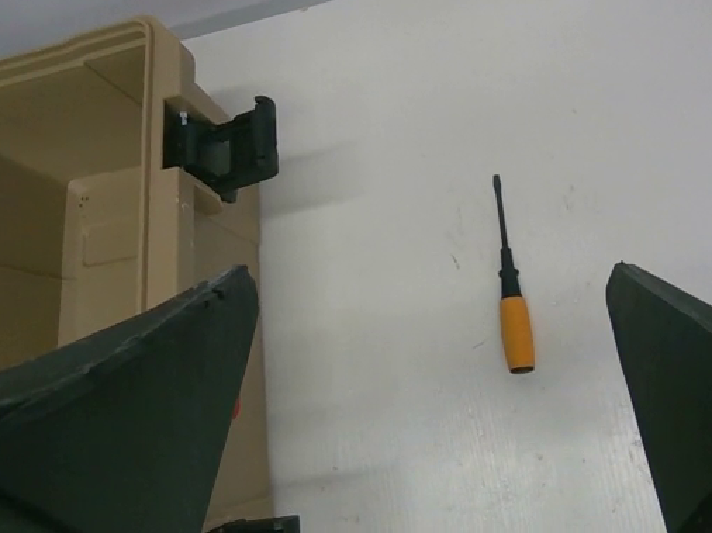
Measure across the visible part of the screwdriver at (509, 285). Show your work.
Real size ≈ 16.0 cm
Endpoints: (494, 176), (522, 373)
Size in the image = √((522 − 494)² + (373 − 176)²) = 199 px
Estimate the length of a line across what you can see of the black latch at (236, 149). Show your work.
Real size ≈ 6.9 cm
Endpoints: (165, 153), (276, 147)
Size in the image = √((276 − 165)² + (153 − 147)²) = 111 px
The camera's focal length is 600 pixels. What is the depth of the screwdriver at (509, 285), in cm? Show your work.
Depth = focal length × real size / size in the image = 600 × 16.0 / 199 = 48.2 cm
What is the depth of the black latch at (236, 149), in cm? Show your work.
Depth = focal length × real size / size in the image = 600 × 6.9 / 111 = 37.3 cm
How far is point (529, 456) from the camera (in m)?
0.431
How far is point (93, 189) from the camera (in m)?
0.572
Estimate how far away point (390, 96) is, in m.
0.549
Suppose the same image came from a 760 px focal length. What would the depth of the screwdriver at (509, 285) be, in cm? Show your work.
Depth = focal length × real size / size in the image = 760 × 16.0 / 199 = 61.1 cm
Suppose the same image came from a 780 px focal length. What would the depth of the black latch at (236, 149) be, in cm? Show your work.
Depth = focal length × real size / size in the image = 780 × 6.9 / 111 = 48.5 cm
